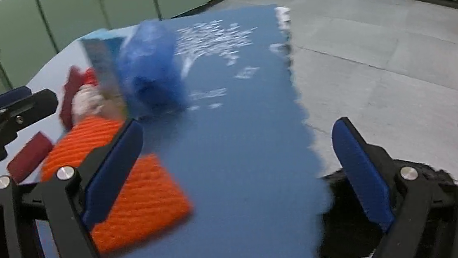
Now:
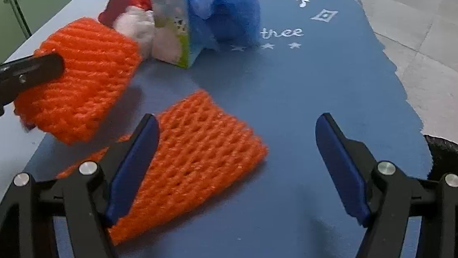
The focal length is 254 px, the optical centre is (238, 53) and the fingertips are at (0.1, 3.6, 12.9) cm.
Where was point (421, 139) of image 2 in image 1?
[319, 183]
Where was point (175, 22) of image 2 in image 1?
[116, 97]
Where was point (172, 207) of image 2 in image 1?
[120, 239]
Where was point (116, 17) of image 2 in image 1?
[74, 95]
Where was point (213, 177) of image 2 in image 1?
[149, 222]
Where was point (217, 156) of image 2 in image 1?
[151, 207]
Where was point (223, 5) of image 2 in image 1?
[145, 82]
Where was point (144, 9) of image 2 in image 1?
[94, 85]
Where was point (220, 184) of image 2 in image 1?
[154, 227]
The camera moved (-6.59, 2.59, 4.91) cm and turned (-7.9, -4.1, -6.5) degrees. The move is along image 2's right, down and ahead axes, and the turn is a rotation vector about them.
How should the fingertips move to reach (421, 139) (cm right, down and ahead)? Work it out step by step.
In image 1: (319, 183)
Lens distortion: too large to triangulate
Estimated depth ≈ 14.2 cm
Right of the camera ≈ 13.4 cm
Down from the camera ≈ 6.3 cm
From the fingertips = (right, down, depth) - fingertips = (13.4, 6.3, 14.2) - (0.1, 3.6, 12.9) = (13.3, 2.7, 1.3) cm
Is that point where the fingertips would close? no
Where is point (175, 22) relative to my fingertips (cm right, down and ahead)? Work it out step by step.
In image 1: (116, 97)
Lens distortion: too large to triangulate
Estimated depth ≈ 22.7 cm
Right of the camera ≈ -5.8 cm
Down from the camera ≈ -2.8 cm
From the fingertips = (right, down, depth) - fingertips = (-5.8, -2.8, 22.7) - (0.1, 3.6, 12.9) = (-5.9, -6.4, 9.8) cm
Is that point where the fingertips would close? no
